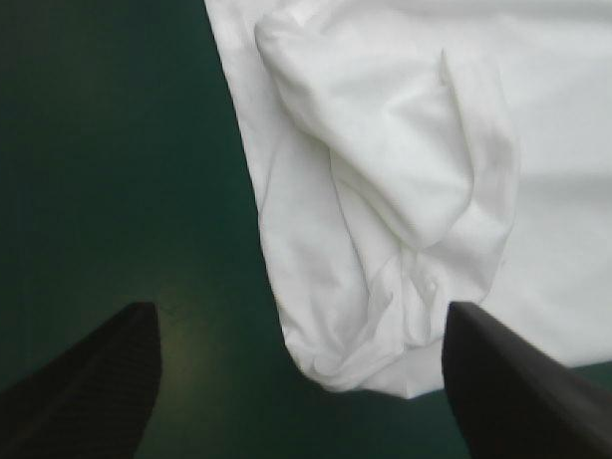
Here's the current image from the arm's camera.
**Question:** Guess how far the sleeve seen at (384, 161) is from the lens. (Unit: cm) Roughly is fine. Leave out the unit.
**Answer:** 27

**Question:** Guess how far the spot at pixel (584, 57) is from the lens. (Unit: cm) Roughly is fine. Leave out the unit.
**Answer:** 30

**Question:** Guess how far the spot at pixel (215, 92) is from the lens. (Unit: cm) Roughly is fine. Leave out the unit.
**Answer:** 33

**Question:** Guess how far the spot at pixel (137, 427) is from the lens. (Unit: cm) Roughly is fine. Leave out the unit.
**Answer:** 11

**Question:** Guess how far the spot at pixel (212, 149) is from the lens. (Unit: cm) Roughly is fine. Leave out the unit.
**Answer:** 33

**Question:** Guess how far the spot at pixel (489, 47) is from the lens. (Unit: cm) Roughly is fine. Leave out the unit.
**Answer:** 31

